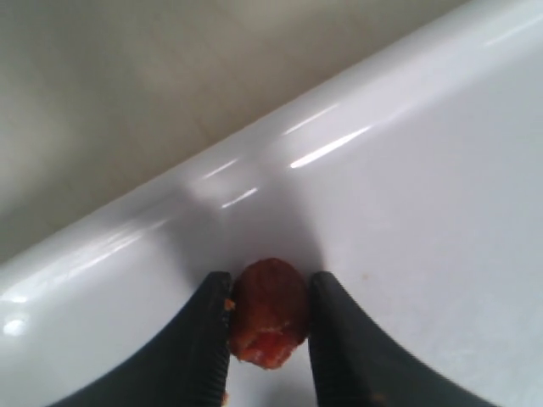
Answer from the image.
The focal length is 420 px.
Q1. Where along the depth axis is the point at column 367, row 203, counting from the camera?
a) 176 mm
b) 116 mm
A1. b) 116 mm

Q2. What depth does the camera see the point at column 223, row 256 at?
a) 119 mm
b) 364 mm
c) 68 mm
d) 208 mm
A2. a) 119 mm

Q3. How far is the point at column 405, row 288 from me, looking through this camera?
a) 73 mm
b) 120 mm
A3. b) 120 mm

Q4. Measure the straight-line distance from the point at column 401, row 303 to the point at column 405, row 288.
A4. 4 mm

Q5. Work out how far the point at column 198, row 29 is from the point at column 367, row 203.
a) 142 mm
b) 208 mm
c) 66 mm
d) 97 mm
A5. c) 66 mm

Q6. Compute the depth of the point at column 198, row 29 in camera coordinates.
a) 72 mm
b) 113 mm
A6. b) 113 mm

